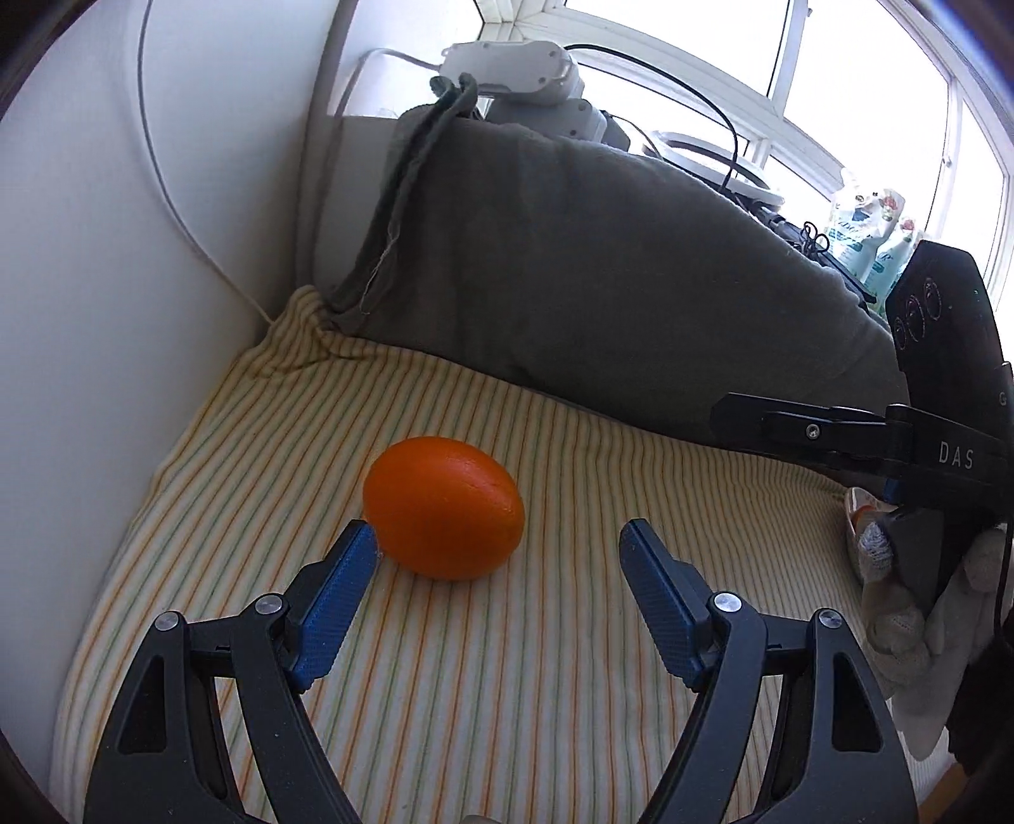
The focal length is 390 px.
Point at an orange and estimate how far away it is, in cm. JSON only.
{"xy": [444, 508], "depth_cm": 15.1}
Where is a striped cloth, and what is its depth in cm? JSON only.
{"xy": [571, 698], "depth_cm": 14.1}
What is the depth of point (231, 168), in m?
0.145
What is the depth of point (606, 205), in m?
0.210
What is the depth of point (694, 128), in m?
0.708
